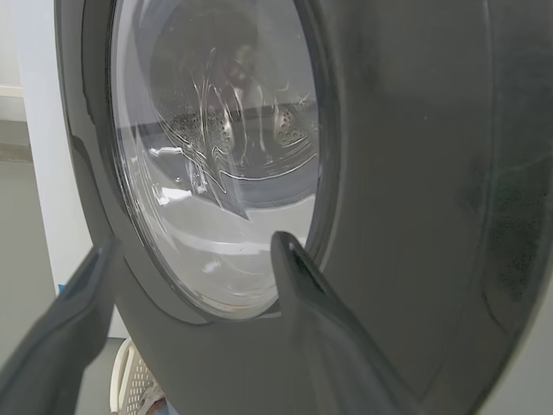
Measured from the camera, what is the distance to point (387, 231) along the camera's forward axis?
12.8 cm

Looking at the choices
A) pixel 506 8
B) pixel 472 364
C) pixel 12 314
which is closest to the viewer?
pixel 506 8

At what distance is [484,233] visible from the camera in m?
0.107

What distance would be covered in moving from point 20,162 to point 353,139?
132.6cm

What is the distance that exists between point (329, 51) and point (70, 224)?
1.589 feet

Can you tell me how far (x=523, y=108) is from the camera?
9.2cm

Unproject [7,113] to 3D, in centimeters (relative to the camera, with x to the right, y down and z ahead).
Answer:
(-98.2, -34.3, 120.9)

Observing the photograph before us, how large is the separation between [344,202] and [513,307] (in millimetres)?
55

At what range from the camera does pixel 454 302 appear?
0.116 metres

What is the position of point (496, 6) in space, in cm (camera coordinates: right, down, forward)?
(4.9, -4.5, 8.9)

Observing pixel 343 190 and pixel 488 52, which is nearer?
pixel 488 52

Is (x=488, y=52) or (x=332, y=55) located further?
(x=332, y=55)

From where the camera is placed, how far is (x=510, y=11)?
0.287ft

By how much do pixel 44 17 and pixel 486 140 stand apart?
0.445 meters

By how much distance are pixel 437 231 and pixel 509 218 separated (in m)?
0.018

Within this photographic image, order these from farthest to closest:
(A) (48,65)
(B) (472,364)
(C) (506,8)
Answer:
(A) (48,65), (B) (472,364), (C) (506,8)

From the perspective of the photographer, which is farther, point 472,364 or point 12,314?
point 12,314

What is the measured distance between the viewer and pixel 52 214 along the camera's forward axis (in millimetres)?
484

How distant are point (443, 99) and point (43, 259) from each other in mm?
872

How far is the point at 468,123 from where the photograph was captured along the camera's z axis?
3.99 inches

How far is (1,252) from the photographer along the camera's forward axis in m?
0.757

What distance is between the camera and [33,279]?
0.712 metres

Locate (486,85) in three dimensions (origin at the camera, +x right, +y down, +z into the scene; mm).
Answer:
(49, -29, 96)
